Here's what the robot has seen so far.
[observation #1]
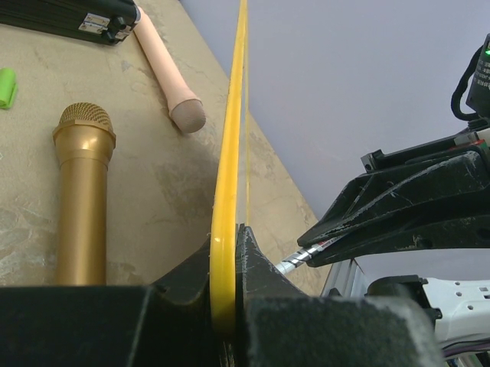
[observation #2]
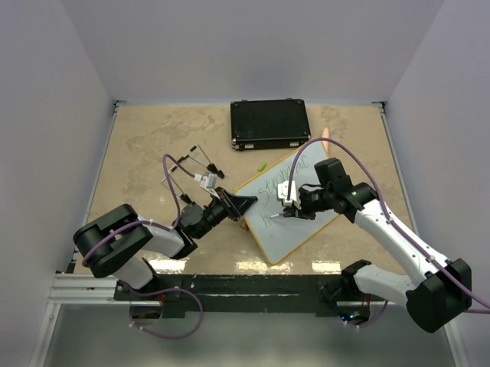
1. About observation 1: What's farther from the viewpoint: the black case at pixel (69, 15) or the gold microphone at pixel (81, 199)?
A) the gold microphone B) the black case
B
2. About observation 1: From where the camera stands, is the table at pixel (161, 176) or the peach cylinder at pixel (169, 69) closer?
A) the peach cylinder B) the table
B
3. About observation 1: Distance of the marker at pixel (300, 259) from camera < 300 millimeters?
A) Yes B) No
A
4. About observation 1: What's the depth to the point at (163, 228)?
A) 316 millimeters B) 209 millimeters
A
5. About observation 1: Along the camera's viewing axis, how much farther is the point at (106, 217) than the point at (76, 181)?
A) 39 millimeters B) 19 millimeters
A
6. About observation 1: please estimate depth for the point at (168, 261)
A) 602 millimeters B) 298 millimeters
B
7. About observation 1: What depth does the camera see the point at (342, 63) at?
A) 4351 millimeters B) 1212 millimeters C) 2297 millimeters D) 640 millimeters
D
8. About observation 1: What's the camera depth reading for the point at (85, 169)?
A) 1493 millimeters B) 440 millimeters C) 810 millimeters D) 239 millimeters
D
